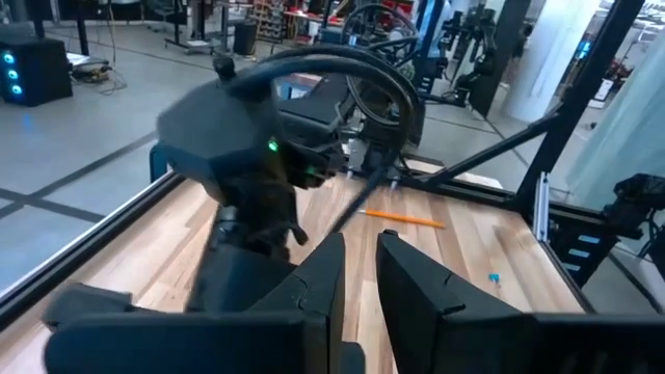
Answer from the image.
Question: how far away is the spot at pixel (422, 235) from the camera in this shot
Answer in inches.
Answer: Somewhere near 25.6 inches.

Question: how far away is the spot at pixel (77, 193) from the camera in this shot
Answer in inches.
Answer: Somewhere near 76.0 inches.

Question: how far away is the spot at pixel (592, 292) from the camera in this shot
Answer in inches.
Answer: Somewhere near 79.7 inches.

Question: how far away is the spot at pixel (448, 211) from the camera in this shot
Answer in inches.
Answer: Somewhere near 29.8 inches.

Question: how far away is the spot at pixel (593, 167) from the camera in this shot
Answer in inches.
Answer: Somewhere near 110.5 inches.

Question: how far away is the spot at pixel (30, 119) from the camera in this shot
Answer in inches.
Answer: Somewhere near 102.2 inches.

